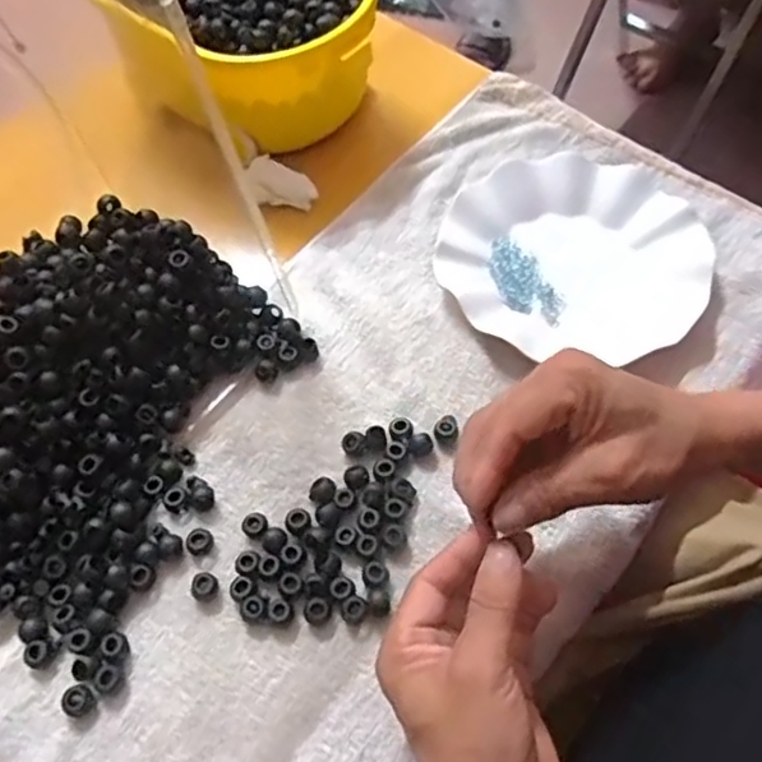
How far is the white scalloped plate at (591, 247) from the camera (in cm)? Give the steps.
Edge pixels: (432, 259), (715, 259)
True size ≈ 20.5 cm
Apparent size = 715 - 432 = 283 px
Focal length ≈ 740 px
Depth = focal length × true size / apparent size = 740 × 20.5 / 283 = 53.6 cm
